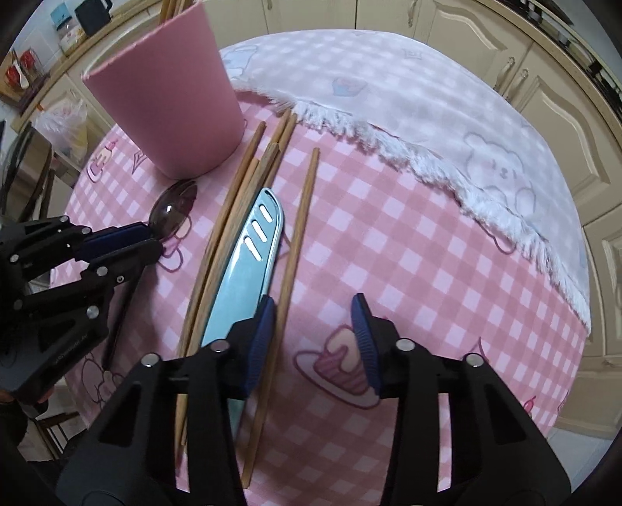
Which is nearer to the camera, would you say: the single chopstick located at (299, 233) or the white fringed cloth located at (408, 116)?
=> The single chopstick, by the look of it.
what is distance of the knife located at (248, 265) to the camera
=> It's about 129 mm away.
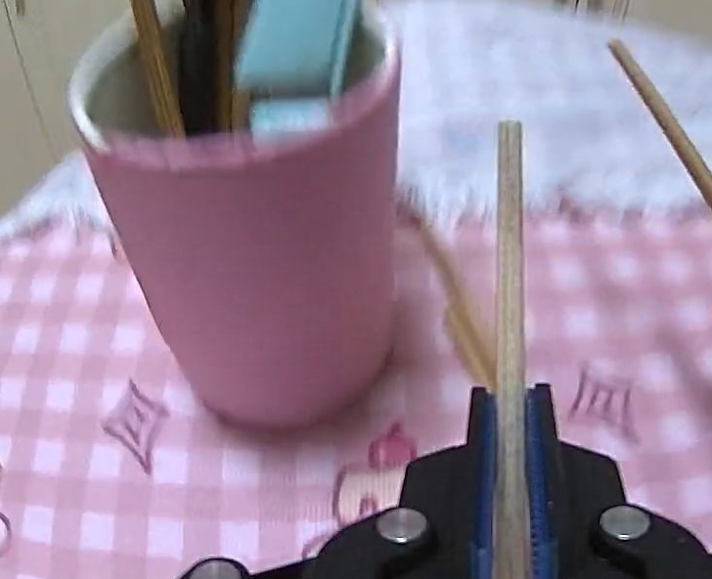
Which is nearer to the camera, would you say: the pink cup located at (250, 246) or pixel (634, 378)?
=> The pink cup located at (250, 246), by the look of it.
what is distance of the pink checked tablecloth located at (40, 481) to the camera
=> It's about 181 mm away.
